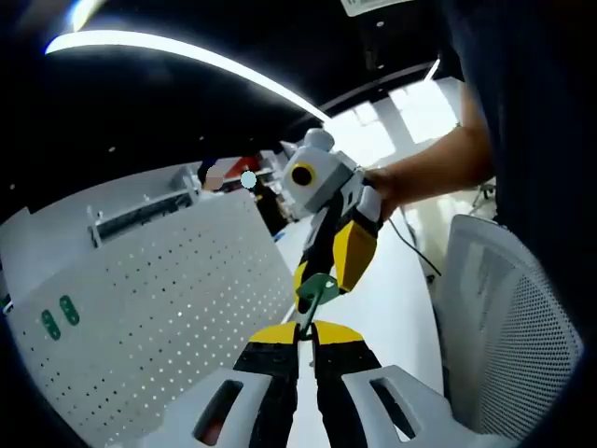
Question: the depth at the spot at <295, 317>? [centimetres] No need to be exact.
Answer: 50 cm.

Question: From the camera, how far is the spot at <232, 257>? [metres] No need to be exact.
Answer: 0.43 m.

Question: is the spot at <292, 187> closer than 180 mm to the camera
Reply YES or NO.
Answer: NO.

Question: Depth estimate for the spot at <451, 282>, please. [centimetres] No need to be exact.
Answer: 25 cm.

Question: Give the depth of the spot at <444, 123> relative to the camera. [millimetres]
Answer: 3559 mm.

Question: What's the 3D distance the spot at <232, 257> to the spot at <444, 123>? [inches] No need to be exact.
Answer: 223 in.

